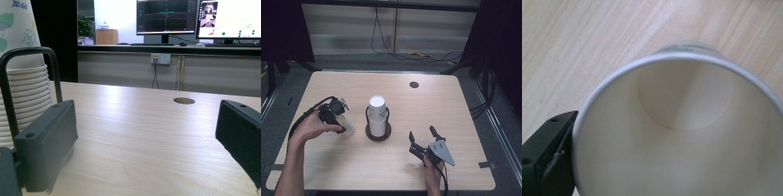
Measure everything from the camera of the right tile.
the cup seen at (684, 167) observed depth	4.6 inches
the spot at pixel (639, 103) camera range	5.7 inches
the spot at pixel (629, 34) z distance from camera	6.8 inches
the spot at pixel (645, 177) distance to camera	4.1 inches
front-most of the spot at pixel (638, 25), the spot at pixel (590, 170)	the spot at pixel (590, 170)
3D distance between the cup seen at (684, 167) and the spot at pixel (645, 177)	0.8 inches
range the spot at pixel (655, 177) to the spot at pixel (638, 25)	4.0 inches
